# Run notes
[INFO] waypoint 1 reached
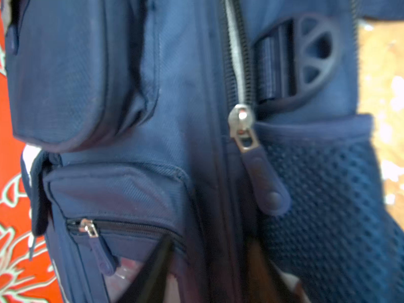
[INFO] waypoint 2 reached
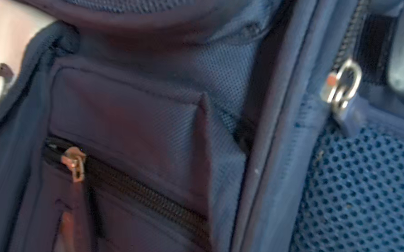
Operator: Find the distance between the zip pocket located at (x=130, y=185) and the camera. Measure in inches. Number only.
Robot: 4.9
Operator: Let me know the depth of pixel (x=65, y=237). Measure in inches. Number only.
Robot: 5.8
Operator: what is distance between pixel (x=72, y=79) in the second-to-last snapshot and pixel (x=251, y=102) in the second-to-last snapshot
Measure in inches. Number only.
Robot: 3.4
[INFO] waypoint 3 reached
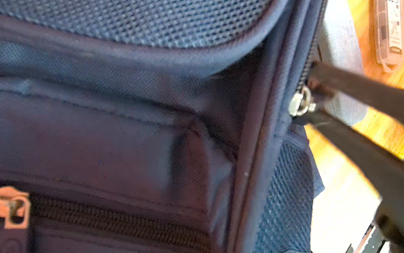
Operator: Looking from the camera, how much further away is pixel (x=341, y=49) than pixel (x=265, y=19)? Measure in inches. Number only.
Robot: 8.0
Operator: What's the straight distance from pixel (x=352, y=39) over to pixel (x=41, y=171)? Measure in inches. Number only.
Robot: 12.8
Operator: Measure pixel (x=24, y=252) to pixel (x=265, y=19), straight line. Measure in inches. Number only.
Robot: 4.6
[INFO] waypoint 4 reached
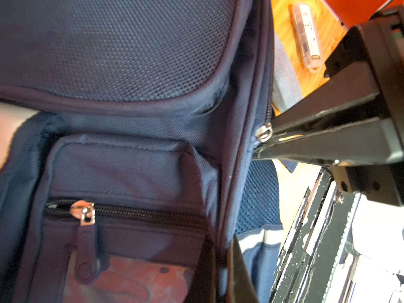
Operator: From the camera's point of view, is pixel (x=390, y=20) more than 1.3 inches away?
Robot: yes
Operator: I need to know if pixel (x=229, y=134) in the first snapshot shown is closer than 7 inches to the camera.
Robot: yes
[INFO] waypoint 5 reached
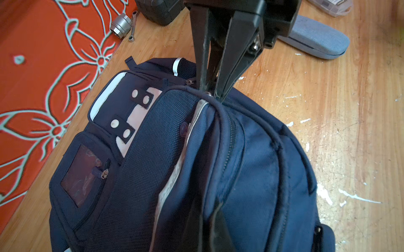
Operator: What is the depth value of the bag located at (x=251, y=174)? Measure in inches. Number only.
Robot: 3.8
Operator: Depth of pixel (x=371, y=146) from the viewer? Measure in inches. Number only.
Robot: 9.1
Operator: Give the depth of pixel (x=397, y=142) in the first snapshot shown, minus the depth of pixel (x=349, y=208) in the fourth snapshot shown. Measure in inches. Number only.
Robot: -9.8
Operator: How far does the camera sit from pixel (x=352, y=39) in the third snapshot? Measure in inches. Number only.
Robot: 11.6
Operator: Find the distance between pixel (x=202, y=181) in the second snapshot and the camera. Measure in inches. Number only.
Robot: 3.9
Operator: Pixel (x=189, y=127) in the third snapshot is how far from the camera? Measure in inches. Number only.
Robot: 4.3
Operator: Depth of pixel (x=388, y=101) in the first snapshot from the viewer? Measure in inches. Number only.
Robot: 2.9
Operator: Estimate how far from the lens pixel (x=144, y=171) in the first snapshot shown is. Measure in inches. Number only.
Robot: 3.6
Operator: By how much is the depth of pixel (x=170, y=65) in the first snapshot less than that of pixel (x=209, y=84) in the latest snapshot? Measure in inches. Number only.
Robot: 2.9
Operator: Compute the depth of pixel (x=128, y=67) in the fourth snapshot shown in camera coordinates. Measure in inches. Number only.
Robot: 3.1
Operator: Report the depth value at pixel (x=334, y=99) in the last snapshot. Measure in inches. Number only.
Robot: 10.6
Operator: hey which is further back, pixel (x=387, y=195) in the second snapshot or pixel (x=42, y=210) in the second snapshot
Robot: pixel (x=42, y=210) in the second snapshot
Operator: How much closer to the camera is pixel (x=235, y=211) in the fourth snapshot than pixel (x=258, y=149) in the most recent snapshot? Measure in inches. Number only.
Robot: 0.8
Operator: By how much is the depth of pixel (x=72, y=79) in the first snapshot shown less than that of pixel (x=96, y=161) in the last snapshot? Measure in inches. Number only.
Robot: 6.9
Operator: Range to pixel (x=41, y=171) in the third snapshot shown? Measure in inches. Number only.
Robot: 4.3
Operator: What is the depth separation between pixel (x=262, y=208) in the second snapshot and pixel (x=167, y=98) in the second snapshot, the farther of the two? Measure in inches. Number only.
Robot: 1.0
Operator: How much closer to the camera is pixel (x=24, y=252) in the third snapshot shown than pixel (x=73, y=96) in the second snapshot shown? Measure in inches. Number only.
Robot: 1.6
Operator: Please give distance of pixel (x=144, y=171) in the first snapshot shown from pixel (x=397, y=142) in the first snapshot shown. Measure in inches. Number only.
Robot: 4.8
